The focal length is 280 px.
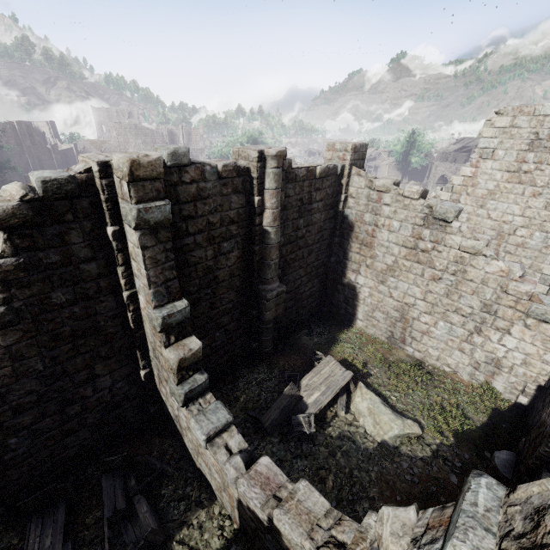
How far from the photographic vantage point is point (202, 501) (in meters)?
7.16

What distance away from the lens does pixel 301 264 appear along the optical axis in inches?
480

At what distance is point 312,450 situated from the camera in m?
8.36

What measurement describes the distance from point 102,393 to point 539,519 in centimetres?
897

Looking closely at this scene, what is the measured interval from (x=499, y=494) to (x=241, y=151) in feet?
29.4

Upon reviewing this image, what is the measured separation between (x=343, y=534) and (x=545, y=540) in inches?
128

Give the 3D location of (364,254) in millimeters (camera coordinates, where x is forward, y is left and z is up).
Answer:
(12391, -4046, 910)

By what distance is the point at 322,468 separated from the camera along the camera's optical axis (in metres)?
7.88

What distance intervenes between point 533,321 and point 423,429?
4.93 m

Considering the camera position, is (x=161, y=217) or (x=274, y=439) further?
(x=274, y=439)

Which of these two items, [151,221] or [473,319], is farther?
[473,319]

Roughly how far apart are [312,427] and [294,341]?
16.4 ft

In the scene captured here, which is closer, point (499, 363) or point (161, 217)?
point (161, 217)

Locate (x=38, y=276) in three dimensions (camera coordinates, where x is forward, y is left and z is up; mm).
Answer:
(5730, 4934, -27)

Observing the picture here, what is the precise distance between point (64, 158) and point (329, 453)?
75.2 m

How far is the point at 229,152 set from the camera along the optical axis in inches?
2361

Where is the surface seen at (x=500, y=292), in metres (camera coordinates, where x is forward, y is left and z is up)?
(9.18, -7.53, -0.59)

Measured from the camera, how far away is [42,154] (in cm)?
5462

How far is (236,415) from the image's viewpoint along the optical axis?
31.1 ft

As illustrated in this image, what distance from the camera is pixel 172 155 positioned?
667cm

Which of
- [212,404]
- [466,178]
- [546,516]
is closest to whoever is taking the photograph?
[546,516]

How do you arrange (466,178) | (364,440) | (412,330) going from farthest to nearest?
(466,178) > (412,330) > (364,440)

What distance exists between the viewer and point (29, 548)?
611cm
